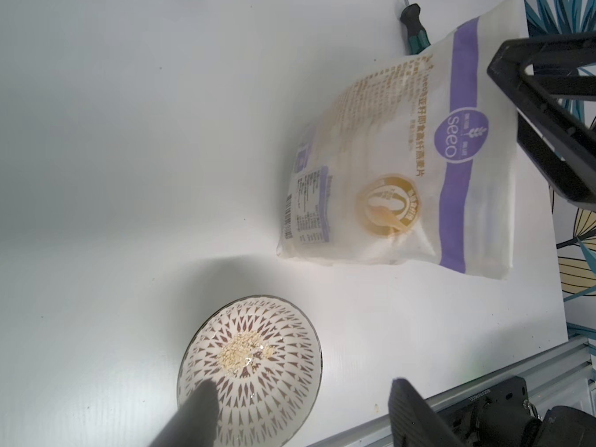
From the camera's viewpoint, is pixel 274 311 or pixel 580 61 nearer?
pixel 580 61

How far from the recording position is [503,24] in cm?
16.4

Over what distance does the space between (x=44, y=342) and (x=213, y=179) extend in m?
0.177

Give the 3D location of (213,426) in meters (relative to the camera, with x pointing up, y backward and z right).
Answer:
(-0.059, -0.091, -0.026)

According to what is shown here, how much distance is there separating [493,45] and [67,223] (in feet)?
1.041

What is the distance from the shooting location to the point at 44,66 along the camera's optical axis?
241 millimetres

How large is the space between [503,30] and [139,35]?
28.9 cm

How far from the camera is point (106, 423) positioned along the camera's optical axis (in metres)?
0.235

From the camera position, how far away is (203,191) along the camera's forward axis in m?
0.283

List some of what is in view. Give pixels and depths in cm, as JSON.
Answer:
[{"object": "breakfast bowl", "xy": [292, 387], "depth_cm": 26.2}]

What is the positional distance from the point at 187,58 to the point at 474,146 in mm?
265

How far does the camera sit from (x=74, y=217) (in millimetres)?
240

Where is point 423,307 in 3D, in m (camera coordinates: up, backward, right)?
(-0.103, -0.382, 0.164)

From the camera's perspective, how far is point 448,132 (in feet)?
0.567

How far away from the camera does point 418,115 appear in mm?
187

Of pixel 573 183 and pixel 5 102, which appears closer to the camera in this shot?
pixel 573 183

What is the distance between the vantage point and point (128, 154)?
26.0 cm

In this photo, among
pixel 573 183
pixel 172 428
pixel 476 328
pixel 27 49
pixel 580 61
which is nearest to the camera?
pixel 172 428
